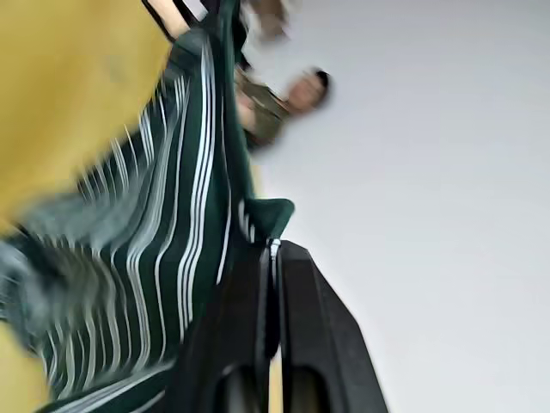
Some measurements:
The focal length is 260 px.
Please verify whether the lens is less than 0.9 inches from the point at column 219, row 360. No.
What's the extra depth of the point at column 30, row 75 beyond the point at column 214, row 338 in inches? Approx. 13.7 inches.
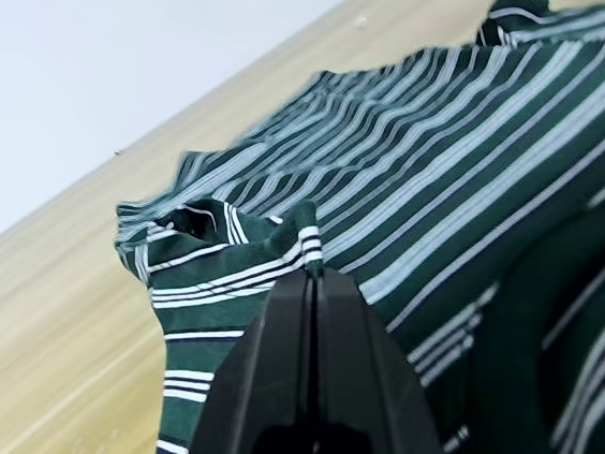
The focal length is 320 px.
Please verify whether the lens is less than 10 inches from the sleeve at column 225, row 250. Yes.
What's the extra depth of the point at column 281, row 126 beyond the point at column 433, row 368 in inches? Approx. 10.2 inches.
